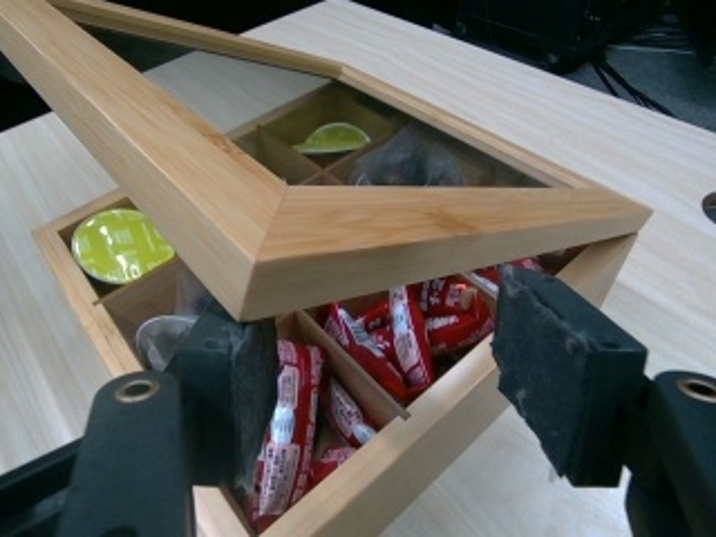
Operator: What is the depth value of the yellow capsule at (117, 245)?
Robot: 0.266m
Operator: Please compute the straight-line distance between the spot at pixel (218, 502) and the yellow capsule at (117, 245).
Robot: 0.161m
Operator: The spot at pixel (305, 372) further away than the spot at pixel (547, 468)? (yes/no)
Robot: no
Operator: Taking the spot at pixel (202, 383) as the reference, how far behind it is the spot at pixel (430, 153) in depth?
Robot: 0.232m
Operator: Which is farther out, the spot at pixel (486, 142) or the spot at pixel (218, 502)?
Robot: the spot at pixel (486, 142)
